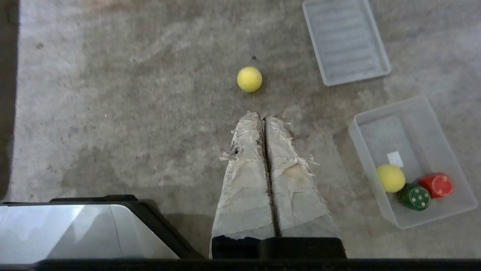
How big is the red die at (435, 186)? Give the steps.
Real size ≈ 5.3 cm
Opposite edges: (432, 174), (439, 197)
Apparent size = sqrt((439 - 432)^2 + (197 - 174)^2) = 24 px
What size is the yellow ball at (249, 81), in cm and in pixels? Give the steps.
Real size ≈ 6.7 cm
Opposite edges: (249, 66), (249, 92)
Apparent size = 92 - 66 = 26 px
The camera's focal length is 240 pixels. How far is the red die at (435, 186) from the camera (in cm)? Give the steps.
Depth = focal length * real size / apparent size = 240 * 5.3 / 24 = 53.0 cm
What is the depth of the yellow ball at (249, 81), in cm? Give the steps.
Depth = focal length * real size / apparent size = 240 * 6.7 / 26 = 61.8 cm
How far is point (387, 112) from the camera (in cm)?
62.7
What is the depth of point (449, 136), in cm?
61.2
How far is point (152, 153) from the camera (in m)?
0.67
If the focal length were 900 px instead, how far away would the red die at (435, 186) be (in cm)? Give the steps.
Depth = focal length * real size / apparent size = 900 * 5.3 / 24 = 198.8 cm
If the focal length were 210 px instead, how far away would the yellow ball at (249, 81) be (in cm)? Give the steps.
Depth = focal length * real size / apparent size = 210 * 6.7 / 26 = 54.1 cm
